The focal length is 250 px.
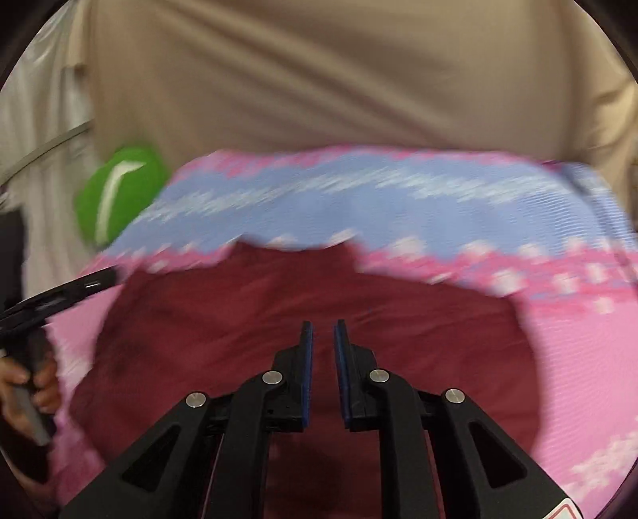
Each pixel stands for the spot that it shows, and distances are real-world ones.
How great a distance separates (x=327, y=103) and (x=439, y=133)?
0.24m

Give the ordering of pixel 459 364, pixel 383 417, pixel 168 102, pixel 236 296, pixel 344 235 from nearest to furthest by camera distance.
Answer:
pixel 383 417
pixel 459 364
pixel 236 296
pixel 344 235
pixel 168 102

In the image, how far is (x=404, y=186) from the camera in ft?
1.28

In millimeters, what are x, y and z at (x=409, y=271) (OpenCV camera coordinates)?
(114, 2, 282)

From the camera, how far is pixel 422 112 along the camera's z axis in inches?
15.01

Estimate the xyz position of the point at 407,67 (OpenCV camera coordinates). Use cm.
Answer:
(17.4, -38.3, 32.1)

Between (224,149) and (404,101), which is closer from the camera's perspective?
(404,101)

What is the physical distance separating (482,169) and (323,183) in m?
0.33

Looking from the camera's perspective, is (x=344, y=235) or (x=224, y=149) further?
(x=224, y=149)

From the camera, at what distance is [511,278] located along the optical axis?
0.782ft

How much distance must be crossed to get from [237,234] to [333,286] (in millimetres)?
270

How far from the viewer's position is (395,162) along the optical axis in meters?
0.44

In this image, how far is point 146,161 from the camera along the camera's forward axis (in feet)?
1.95

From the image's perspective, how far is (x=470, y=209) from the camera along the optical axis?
32.5 cm

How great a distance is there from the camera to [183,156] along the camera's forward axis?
60.3 cm

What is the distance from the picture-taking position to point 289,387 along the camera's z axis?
0.07 metres

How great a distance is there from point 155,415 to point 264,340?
134mm

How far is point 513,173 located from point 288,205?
465 millimetres

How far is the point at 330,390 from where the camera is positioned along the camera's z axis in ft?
0.55

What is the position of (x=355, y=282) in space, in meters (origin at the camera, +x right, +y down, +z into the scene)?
(0.040, 0.013, 0.243)

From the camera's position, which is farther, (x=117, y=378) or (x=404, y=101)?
(x=404, y=101)

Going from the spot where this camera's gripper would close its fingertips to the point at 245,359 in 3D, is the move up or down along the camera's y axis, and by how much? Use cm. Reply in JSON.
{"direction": "down", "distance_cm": 4.3}

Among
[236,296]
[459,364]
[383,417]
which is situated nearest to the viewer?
[383,417]

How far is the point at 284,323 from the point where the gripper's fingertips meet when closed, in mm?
99

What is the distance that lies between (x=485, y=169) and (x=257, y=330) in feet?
1.61

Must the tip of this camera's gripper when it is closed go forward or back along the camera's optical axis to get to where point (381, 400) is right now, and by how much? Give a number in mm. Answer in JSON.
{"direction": "back", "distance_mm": 64}

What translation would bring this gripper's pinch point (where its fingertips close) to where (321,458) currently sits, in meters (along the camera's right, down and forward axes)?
(0.003, 0.093, 0.003)
